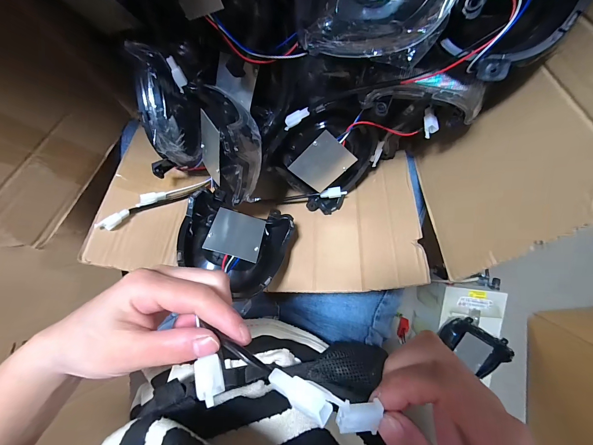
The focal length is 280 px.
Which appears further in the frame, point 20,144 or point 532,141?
point 20,144

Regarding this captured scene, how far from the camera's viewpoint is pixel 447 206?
332 mm

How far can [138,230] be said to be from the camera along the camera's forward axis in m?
0.341

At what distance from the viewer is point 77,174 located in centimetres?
33.5

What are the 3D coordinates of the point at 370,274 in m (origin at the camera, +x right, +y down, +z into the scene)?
(0.094, 0.066, 0.351)

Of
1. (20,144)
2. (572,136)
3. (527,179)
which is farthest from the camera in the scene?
(20,144)

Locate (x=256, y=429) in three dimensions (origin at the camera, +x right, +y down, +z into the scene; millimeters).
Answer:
(-34, 178, 236)

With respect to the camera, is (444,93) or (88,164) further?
(88,164)

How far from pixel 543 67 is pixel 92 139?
1.649ft

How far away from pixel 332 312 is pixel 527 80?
0.345 metres

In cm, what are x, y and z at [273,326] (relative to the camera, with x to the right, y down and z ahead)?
(-2.8, 12.9, 34.1)

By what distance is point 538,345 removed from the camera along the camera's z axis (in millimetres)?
757

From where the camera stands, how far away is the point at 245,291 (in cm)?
32.0

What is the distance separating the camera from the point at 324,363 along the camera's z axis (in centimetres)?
30.7

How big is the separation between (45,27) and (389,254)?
475 millimetres

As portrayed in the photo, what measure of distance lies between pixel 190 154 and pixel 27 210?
179mm

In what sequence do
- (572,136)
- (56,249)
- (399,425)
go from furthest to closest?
(56,249)
(572,136)
(399,425)

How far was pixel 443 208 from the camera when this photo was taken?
1.103 feet

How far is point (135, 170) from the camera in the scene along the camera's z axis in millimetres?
374

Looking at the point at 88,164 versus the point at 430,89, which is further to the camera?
the point at 88,164

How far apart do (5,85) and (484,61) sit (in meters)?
0.455

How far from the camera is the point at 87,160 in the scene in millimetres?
347

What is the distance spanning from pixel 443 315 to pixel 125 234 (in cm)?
67.4
